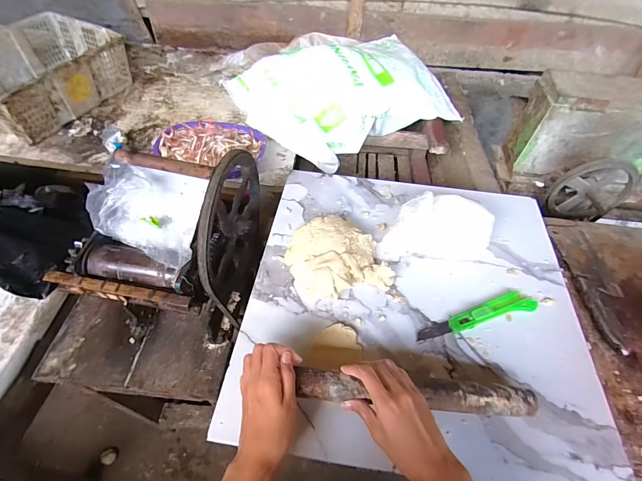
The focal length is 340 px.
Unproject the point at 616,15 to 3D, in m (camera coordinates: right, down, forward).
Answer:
(1.170, -0.894, 1.335)

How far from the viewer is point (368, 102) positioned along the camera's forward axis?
1.01 m

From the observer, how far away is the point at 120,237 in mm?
536

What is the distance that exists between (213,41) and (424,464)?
5.372 feet

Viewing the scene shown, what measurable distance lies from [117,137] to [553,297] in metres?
1.13

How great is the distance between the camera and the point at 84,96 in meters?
1.08

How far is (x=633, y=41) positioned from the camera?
140.7cm

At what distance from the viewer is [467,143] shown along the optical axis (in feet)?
3.73

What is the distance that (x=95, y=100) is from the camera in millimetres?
1121

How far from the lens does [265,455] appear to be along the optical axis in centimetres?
32.7

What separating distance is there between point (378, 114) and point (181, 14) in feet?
3.13

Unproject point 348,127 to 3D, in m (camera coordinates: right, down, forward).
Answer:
(0.086, -0.347, 1.032)

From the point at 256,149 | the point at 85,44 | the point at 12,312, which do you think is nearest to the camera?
the point at 12,312

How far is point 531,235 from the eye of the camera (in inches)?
23.68

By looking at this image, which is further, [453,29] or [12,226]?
[453,29]

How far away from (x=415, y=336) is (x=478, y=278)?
15.5cm

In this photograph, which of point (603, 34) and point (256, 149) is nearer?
point (256, 149)

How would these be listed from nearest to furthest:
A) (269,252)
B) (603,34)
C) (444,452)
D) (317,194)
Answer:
1. (444,452)
2. (269,252)
3. (317,194)
4. (603,34)

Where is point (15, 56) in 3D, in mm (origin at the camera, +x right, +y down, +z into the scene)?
(-1014, -614, 1123)

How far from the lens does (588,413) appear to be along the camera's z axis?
1.397 ft

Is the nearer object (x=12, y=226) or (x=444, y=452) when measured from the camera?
(x=444, y=452)

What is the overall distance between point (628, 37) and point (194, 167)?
1.85 m

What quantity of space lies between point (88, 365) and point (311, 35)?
1.38 m
